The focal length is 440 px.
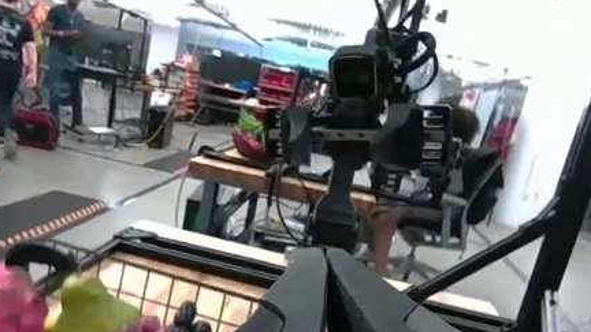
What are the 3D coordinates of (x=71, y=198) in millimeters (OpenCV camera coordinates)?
(-1729, 255, 3380)

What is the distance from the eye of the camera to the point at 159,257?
2.503ft

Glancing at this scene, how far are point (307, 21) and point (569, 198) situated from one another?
4.784m

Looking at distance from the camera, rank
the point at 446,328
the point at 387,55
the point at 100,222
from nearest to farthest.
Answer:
the point at 446,328 < the point at 387,55 < the point at 100,222

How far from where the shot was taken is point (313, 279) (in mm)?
84

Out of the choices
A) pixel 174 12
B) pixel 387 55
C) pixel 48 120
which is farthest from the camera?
pixel 174 12

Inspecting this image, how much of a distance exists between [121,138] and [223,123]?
125.8cm

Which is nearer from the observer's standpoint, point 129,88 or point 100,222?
point 100,222

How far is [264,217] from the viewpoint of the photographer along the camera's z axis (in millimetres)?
2828

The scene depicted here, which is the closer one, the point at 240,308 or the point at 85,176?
the point at 240,308

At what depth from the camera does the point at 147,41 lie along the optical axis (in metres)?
5.288

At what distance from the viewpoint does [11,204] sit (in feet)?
9.902

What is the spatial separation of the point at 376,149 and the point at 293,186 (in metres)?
1.358

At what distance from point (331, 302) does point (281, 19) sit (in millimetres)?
5359

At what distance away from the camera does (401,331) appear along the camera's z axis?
0.209 feet

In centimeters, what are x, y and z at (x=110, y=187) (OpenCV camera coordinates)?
(-161.9, 19.3, 383.4)

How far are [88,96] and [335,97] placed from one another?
18.161ft

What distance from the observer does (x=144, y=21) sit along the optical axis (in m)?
5.256

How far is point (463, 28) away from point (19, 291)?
17.137ft

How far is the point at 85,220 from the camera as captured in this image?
3.013 meters

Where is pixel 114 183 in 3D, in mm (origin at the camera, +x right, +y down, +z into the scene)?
(-1631, 162, 3954)

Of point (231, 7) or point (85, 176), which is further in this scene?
point (231, 7)

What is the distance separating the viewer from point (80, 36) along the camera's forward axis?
16.891 feet
